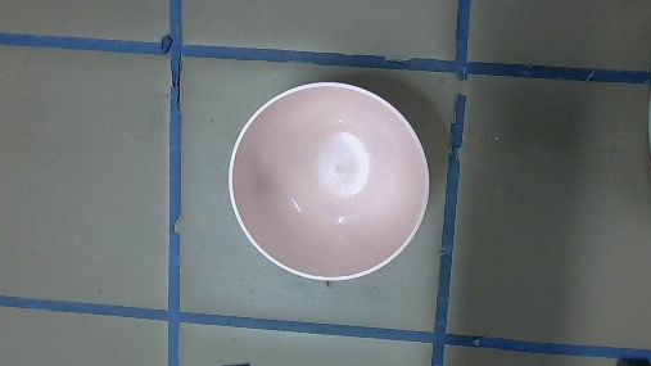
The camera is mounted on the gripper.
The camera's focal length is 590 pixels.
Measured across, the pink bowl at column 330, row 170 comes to 0.153 m.
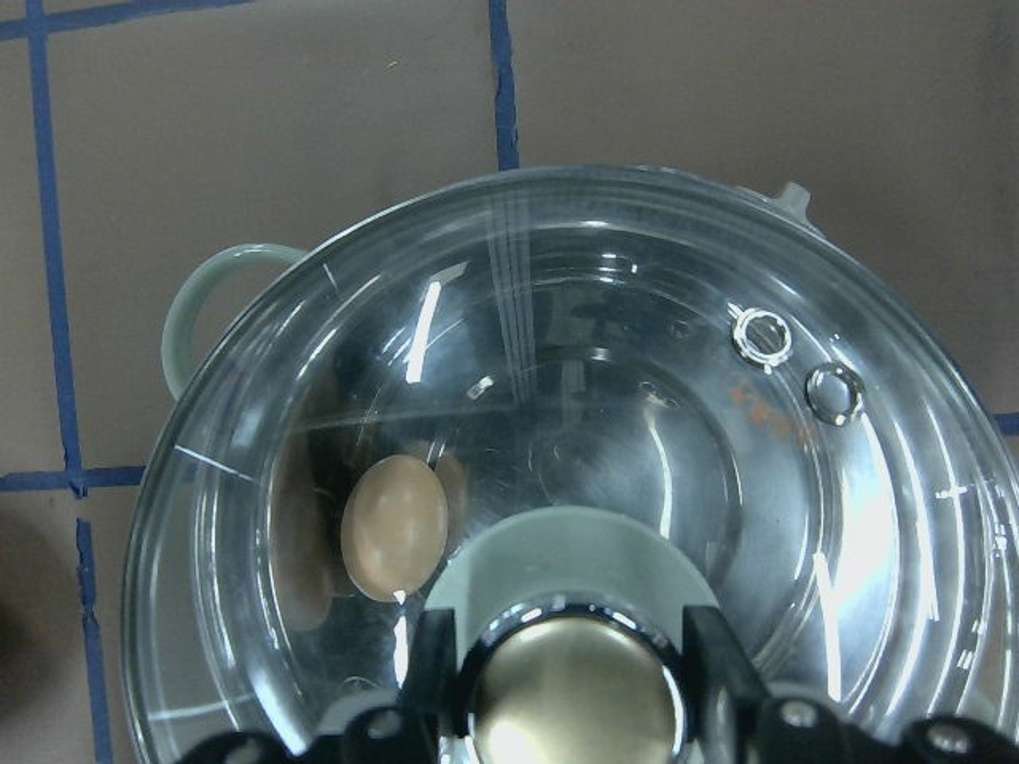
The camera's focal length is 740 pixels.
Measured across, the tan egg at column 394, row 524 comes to 0.041 m.
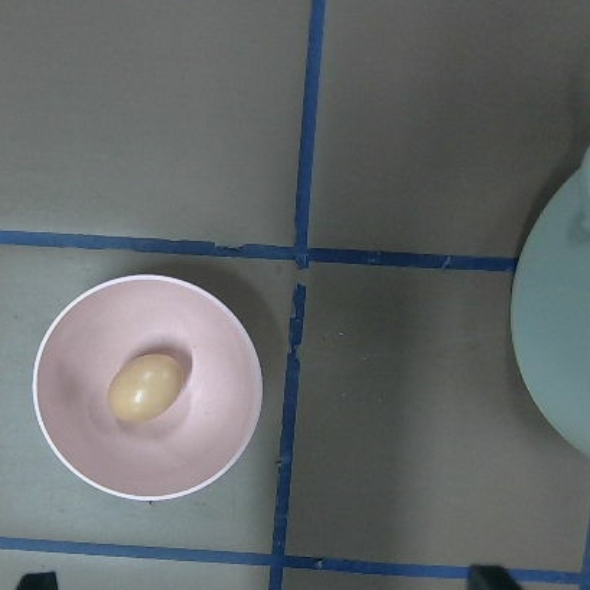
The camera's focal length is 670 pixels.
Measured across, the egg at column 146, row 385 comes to 0.058 m.
